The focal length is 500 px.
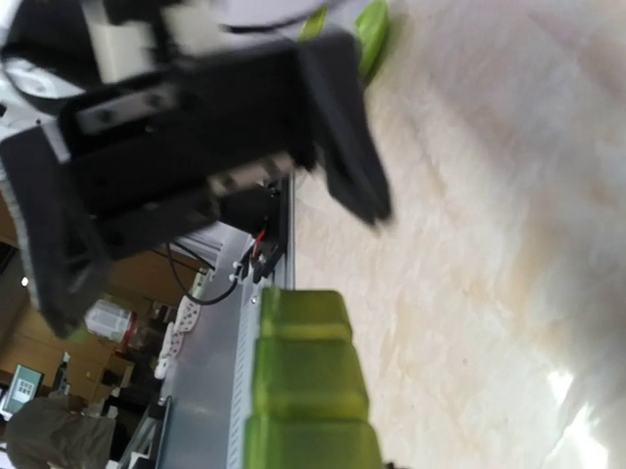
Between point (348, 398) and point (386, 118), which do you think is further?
point (386, 118)

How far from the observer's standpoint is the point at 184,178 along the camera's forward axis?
0.202 m

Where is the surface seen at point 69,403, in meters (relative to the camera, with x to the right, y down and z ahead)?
(-1.421, 1.005, 2.723)

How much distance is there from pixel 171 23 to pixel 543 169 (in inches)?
6.63

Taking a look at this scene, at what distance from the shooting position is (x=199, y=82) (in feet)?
0.571

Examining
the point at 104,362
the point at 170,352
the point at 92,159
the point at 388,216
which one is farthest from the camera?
the point at 104,362

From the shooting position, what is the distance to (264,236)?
59.2 centimetres

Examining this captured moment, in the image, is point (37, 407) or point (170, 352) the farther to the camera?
point (37, 407)

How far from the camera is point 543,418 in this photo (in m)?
0.160

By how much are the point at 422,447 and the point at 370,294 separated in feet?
0.396

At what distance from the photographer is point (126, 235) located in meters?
0.198

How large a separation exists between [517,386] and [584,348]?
3.2cm

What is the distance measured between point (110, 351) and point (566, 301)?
6927 mm

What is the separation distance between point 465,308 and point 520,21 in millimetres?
175

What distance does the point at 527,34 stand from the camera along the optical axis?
257mm

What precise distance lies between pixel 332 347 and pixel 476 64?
0.836 ft

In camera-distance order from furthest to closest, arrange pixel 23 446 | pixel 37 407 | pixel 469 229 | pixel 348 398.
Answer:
pixel 37 407, pixel 23 446, pixel 469 229, pixel 348 398

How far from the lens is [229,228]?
892 mm

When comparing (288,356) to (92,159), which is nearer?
(288,356)

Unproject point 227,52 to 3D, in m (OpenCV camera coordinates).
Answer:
(-0.030, -0.068, 0.179)

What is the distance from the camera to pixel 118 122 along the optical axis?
7.29 inches

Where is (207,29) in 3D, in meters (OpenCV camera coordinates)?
(-0.040, -0.082, 0.188)

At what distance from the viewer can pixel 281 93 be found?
184 mm
